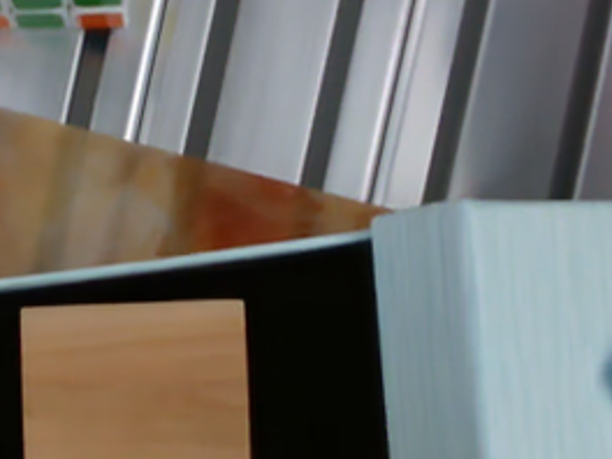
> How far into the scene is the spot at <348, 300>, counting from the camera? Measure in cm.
28.2 cm
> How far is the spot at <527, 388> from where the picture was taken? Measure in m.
0.255 m
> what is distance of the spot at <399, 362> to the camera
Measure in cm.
26.5 cm
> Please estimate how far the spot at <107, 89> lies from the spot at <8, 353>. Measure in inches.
4.1 in
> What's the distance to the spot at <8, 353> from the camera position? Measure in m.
0.273 m
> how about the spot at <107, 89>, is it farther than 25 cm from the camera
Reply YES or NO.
YES
